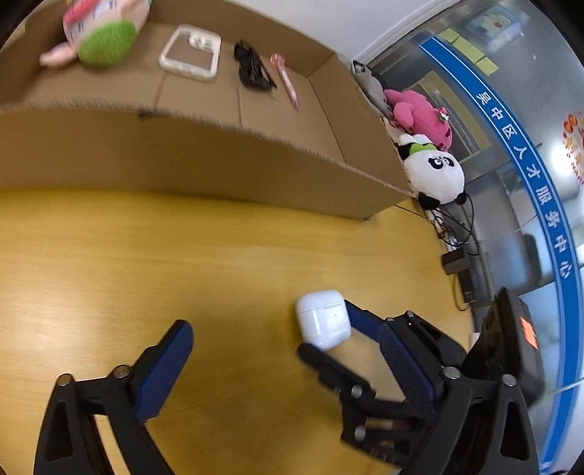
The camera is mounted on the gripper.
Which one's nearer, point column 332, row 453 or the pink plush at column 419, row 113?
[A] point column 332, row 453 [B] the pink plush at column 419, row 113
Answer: A
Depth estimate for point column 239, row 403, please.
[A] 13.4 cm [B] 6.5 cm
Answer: A
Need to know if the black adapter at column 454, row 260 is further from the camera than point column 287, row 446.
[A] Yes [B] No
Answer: A
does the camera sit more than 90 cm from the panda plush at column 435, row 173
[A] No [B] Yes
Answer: A
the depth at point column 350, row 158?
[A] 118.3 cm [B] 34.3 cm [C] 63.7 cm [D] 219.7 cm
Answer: B
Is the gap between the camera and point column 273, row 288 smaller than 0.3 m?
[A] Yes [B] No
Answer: A
